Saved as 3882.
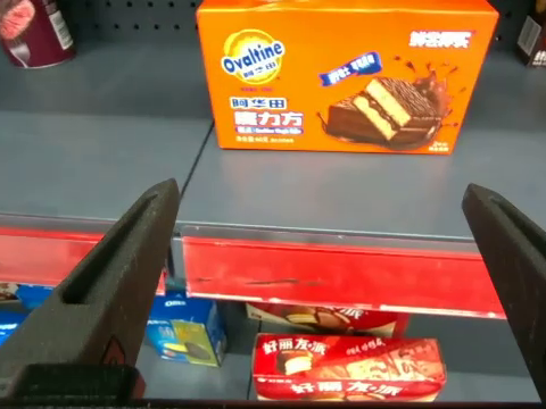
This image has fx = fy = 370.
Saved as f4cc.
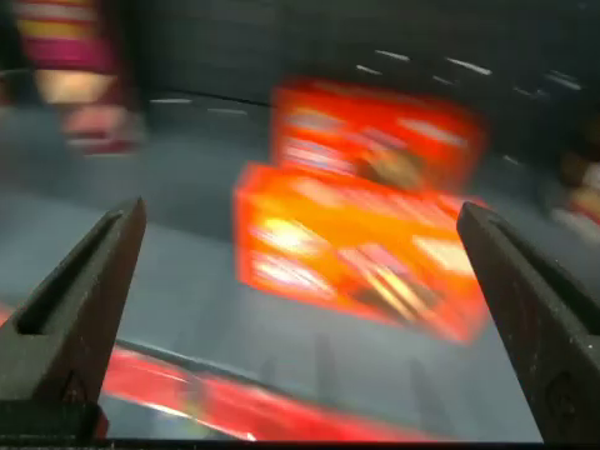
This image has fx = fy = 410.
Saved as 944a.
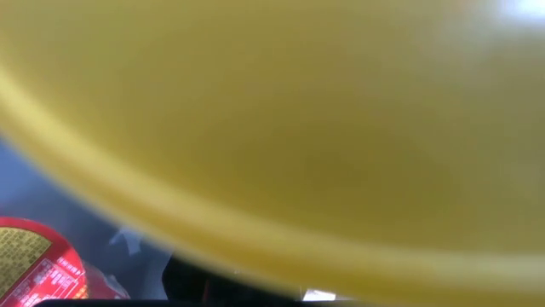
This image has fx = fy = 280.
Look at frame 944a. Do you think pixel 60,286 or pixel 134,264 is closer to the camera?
pixel 60,286
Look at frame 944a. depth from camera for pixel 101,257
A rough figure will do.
20 centimetres
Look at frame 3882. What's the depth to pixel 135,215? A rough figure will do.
10 centimetres
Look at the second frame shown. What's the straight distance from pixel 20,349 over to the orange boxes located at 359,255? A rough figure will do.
22 centimetres
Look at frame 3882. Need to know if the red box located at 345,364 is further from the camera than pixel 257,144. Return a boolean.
true
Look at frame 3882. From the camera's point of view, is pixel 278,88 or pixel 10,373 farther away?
pixel 278,88
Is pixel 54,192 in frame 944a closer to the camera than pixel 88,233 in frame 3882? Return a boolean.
true
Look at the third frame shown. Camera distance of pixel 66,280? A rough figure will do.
11 centimetres
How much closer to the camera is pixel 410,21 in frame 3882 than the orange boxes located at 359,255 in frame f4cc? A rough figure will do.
8 centimetres
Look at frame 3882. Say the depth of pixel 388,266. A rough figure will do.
21 centimetres
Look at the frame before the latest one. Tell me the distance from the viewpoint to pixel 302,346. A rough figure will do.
30 centimetres
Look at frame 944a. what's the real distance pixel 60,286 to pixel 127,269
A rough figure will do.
9 centimetres
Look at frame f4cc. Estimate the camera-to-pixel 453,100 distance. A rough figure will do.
38 centimetres
